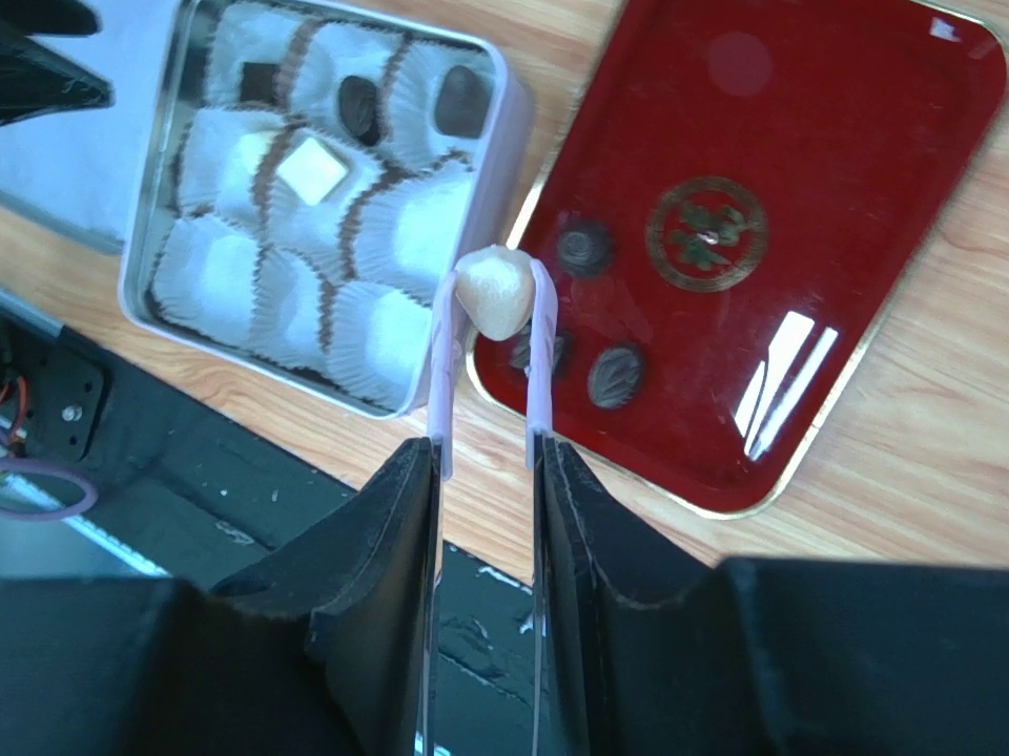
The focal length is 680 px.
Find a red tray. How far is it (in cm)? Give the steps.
Position in the image: (798, 113)
Opposite edges: (573, 124), (889, 292)
Size in pixels = √((889 − 573)² + (292 − 124)²) = 358 px
Actual size ≈ 16.6 cm
Depth = focal length × actual size ÷ size in pixels = 680 × 16.6 ÷ 358 = 31.5 cm
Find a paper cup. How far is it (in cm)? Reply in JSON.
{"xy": [209, 255], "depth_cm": 40.6}
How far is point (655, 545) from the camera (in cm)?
8.6
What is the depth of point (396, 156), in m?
0.347
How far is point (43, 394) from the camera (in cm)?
45.5
